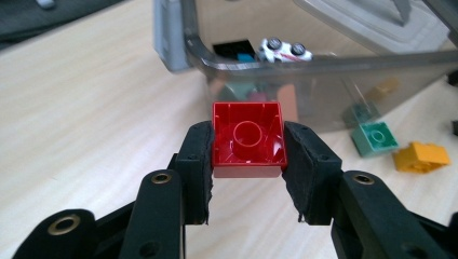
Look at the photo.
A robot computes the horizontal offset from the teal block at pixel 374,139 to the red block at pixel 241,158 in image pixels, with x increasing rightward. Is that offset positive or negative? negative
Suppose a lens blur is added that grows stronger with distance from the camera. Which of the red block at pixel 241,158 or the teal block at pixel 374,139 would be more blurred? the teal block
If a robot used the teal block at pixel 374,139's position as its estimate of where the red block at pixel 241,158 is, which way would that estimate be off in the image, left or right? right
